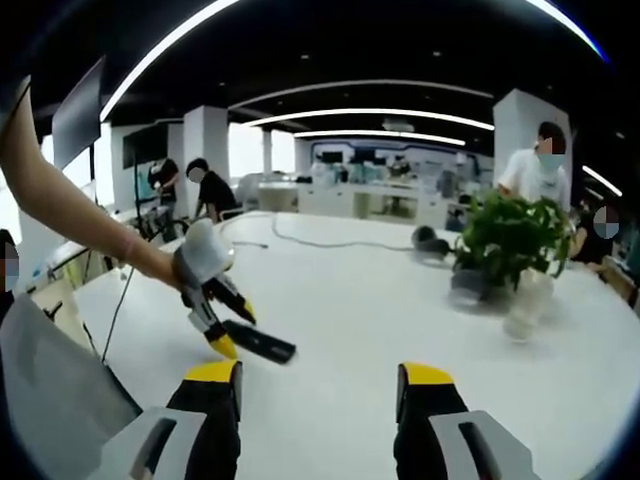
I want to know how far the remote located at (258, 345) is from the camera. (Unit: meters) Roughly 0.32 meters.
Need the farther of point (316, 198) and point (224, 210) from the camera. Point (316, 198).
Quick one: point (201, 128) nearer the lens than point (410, 398)? No.
Quick one: depth of point (335, 150) (meters)? Roughly 5.42 meters.
